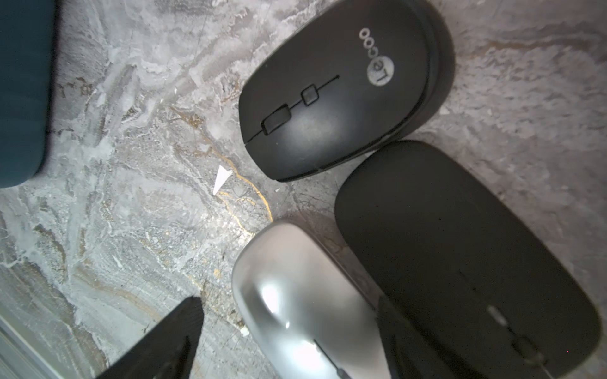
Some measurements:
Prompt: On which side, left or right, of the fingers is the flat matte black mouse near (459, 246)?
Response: Right

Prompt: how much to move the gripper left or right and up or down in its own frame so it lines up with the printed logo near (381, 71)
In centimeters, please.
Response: 3.2 cm right and 8.8 cm up

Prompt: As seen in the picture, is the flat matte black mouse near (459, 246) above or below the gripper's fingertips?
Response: Above

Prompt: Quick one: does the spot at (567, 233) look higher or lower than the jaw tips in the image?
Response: Higher

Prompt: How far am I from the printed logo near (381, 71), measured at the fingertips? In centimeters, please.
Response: Around 9.7 cm

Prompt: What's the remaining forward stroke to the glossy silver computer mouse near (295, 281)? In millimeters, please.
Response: Around 12 mm

